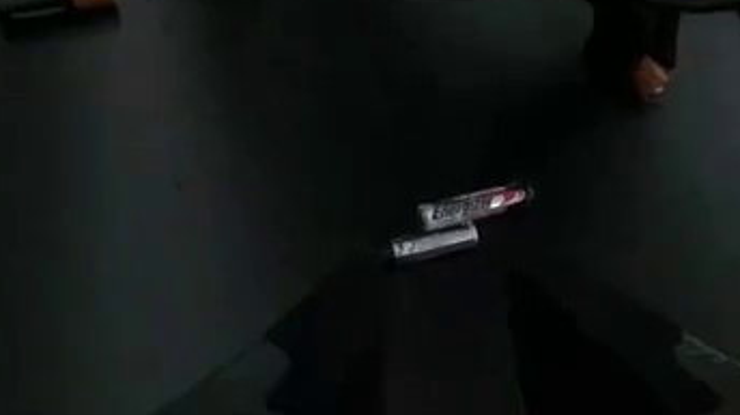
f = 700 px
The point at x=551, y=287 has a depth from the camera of 9.0 cm.
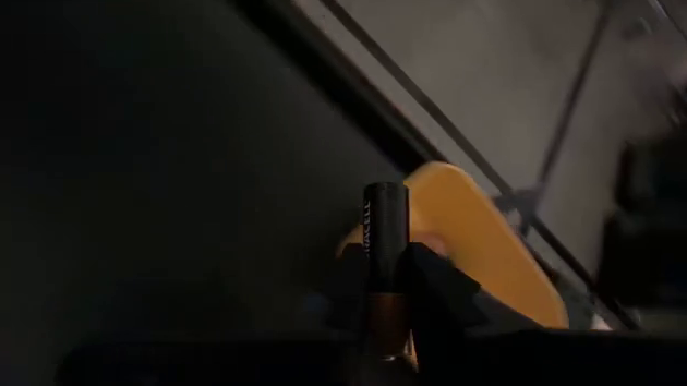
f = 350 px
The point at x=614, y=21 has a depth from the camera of 277.2 cm.
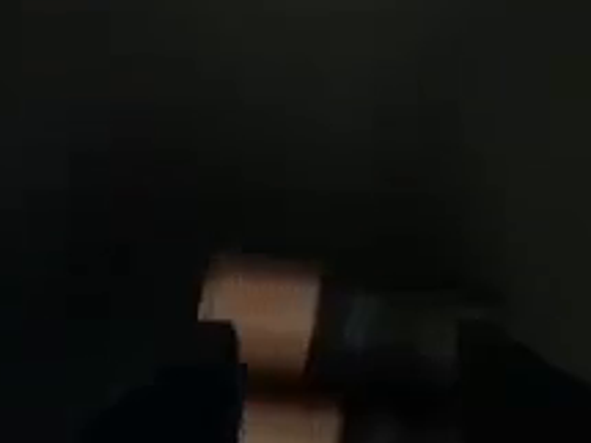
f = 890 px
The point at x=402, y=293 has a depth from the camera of 15.6 cm.
